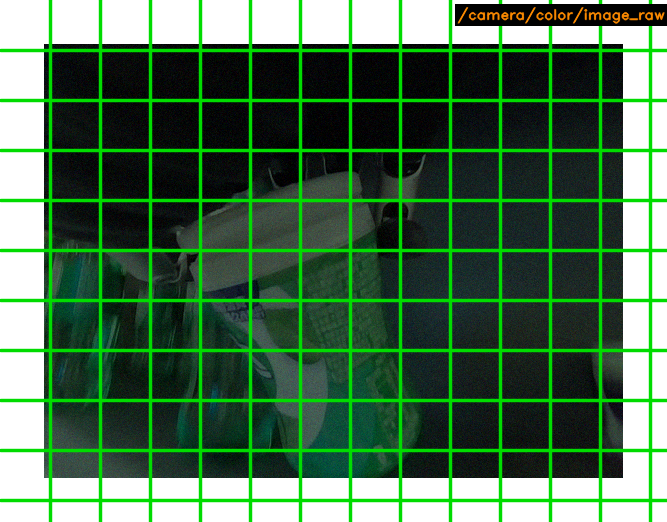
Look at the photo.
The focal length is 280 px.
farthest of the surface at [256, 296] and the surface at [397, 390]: surface at [397, 390]
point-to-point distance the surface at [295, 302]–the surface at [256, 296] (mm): 13
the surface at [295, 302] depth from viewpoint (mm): 97
